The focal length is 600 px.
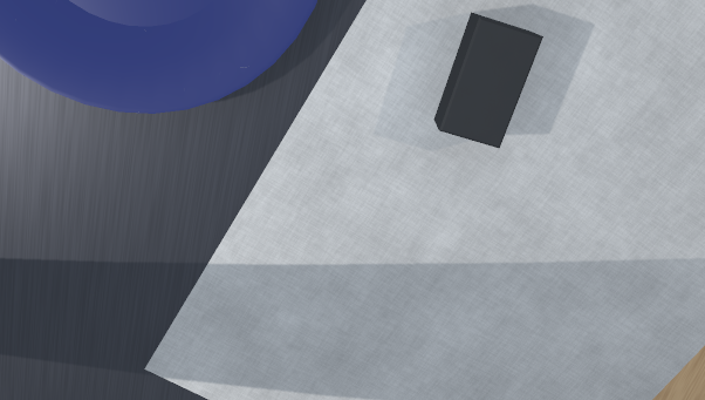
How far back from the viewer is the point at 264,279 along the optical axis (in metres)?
0.449

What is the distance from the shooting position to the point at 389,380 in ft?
1.582

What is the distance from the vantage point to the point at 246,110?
0.404 m

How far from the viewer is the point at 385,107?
1.311 ft

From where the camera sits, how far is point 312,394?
0.488 meters

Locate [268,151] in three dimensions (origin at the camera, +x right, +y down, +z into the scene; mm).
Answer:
(-57, -33, 414)

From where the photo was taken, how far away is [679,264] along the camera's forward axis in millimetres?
441

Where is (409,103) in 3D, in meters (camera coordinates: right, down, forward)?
(0.038, -0.064, 0.398)

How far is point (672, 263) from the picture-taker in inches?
17.34

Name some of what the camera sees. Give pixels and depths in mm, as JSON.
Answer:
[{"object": "block", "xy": [486, 80], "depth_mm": 361}]

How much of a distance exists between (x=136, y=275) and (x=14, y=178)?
106 millimetres

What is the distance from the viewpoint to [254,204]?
0.427m
